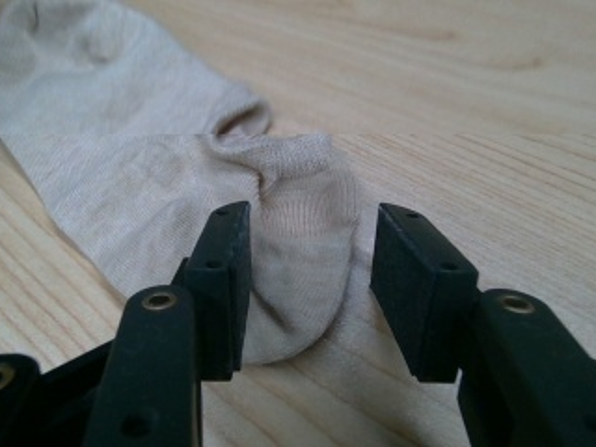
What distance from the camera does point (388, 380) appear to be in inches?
3.97

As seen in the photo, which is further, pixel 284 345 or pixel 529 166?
pixel 529 166

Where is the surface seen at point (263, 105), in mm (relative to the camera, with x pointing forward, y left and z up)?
(135, 12, 40)

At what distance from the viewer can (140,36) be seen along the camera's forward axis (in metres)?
0.157

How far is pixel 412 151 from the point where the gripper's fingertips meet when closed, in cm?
4.9

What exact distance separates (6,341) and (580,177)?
0.175m

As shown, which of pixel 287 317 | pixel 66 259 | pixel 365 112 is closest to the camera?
pixel 287 317

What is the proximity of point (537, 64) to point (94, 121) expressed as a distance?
0.527 ft

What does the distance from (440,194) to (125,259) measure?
0.303ft

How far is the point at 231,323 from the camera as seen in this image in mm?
73

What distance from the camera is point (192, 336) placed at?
0.196 feet

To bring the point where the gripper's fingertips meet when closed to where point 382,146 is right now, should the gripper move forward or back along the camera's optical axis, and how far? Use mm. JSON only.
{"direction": "forward", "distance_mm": 23}

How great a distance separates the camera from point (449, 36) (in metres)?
0.159

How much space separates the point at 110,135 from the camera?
136 mm

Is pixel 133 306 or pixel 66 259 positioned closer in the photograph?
pixel 133 306

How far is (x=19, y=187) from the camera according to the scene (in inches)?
5.34

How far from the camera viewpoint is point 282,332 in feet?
0.320

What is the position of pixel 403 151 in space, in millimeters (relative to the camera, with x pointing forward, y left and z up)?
(134, -34, 23)

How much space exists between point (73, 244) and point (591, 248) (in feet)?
0.481

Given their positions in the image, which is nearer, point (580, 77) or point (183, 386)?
point (183, 386)

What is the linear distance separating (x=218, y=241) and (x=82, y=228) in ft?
0.184

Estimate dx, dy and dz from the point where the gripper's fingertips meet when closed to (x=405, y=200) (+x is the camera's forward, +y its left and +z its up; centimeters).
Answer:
(1.2, -2.9, 1.4)

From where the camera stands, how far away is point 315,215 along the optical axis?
0.104 m

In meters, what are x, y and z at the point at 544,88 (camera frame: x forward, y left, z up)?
(0.143, -0.085, 0.047)

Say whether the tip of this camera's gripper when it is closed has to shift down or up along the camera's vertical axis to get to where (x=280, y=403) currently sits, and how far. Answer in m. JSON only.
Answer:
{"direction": "down", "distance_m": 0.038}

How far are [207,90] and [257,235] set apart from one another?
66 millimetres

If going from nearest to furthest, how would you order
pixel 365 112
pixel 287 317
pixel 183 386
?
pixel 183 386, pixel 287 317, pixel 365 112
